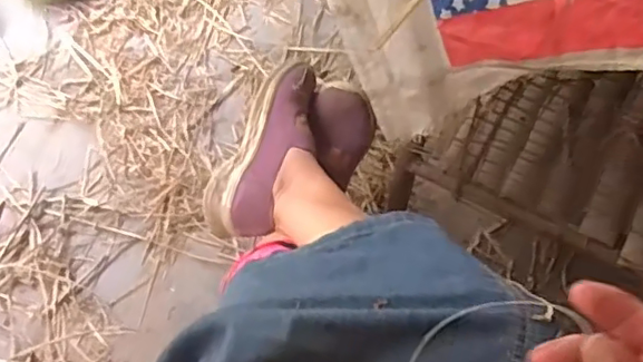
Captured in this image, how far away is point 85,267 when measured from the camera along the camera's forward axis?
2.904 feet

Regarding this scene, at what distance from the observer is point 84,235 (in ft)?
3.000

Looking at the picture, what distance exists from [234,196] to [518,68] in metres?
0.326

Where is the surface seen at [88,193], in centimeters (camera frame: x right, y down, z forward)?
(-36.0, 1.9, 96.9)

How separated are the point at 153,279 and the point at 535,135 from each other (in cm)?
53.4

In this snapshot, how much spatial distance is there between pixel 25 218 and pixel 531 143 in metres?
0.697

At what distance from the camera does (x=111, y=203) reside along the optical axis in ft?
3.119

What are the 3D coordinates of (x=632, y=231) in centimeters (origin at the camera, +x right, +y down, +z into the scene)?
(34.1, 5.6, 76.4)

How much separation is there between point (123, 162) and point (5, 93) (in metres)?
0.272

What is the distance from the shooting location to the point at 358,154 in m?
0.838

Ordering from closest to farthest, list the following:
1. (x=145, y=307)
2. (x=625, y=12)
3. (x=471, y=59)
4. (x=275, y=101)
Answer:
(x=625, y=12), (x=471, y=59), (x=275, y=101), (x=145, y=307)

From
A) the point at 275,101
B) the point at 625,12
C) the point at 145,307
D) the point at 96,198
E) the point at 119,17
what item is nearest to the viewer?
the point at 625,12

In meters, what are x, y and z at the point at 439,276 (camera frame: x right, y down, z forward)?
(0.082, 0.068, 0.471)

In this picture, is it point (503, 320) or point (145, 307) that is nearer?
point (503, 320)

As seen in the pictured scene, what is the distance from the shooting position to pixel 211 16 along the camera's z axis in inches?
46.19

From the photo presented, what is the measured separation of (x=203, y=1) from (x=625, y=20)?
846 millimetres

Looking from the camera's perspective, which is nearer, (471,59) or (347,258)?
(347,258)

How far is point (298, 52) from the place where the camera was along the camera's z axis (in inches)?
44.41

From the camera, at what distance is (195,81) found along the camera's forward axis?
1088mm

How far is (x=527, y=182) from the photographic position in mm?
783

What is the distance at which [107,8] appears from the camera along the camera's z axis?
1163 mm

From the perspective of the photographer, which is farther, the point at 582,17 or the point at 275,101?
the point at 275,101

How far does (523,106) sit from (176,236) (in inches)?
19.67
